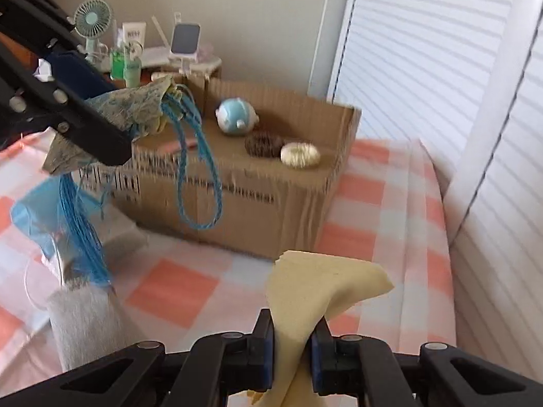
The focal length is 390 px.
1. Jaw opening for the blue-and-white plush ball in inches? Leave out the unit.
1.9
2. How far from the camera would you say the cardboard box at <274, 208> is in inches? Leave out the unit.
11.4
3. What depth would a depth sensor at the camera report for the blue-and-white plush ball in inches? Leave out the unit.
18.2
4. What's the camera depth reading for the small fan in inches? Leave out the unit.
29.1
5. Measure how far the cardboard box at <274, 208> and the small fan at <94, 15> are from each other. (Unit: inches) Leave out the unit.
32.7
